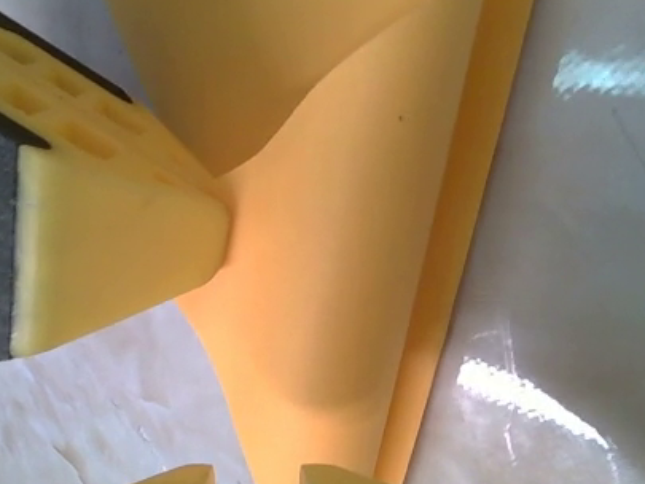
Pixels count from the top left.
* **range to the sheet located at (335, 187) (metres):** 0.098
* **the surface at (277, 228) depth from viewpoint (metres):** 0.105
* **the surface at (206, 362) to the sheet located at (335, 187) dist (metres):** 0.083
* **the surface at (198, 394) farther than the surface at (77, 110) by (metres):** 0.070
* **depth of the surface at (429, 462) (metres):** 0.123
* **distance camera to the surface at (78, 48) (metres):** 0.172
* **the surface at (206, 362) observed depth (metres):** 0.163
